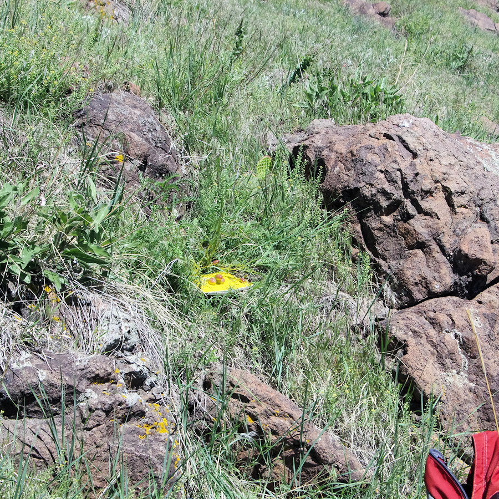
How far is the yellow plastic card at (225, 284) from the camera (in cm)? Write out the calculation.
Opposite edges: (201, 290), (247, 281)
True span ≈ 27.4 cm
Span in pixels = √((247 - 201)² + (290 - 281)²) = 47 px
Focal length ≈ 560 px
Depth = focal length · true span / span in pixels = 560 · 27.4 / 47 = 326.5 cm
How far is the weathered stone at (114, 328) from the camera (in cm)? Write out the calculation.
Opposite edges: (109, 303), (109, 351)
True span ≈ 23.6 cm
Span in pixels = 351 - 303 = 48 px
Depth = focal length · true span / span in pixels = 560 · 23.6 / 48 = 275.3 cm
